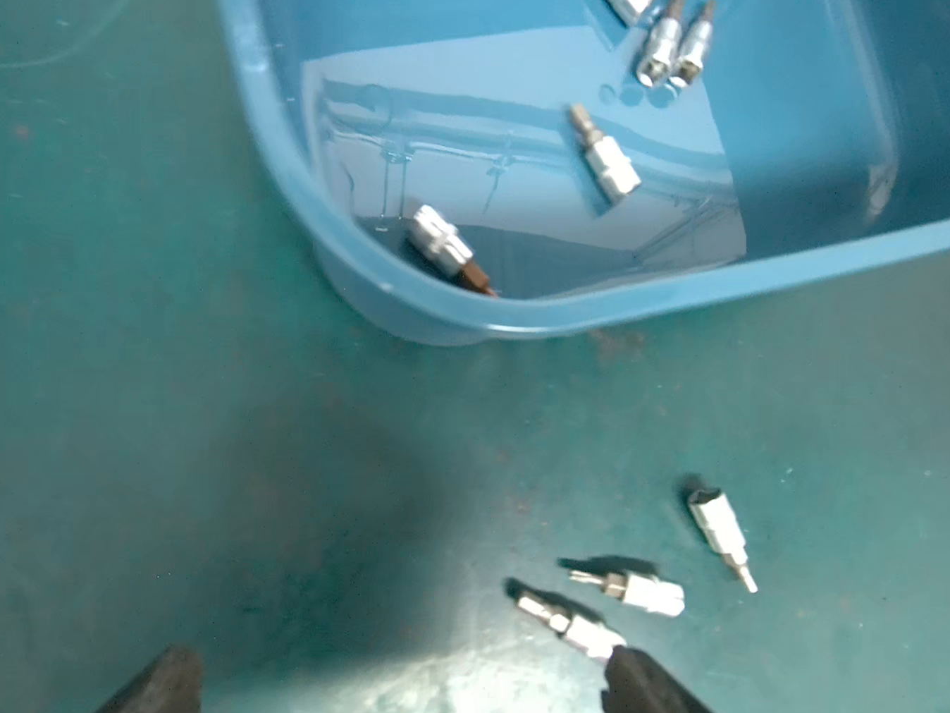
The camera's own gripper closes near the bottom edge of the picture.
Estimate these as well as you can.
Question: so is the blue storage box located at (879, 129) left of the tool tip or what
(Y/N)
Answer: N.

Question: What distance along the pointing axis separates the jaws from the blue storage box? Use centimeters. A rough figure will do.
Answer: 14

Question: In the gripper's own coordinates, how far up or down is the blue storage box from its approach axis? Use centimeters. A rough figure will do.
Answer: 10 up

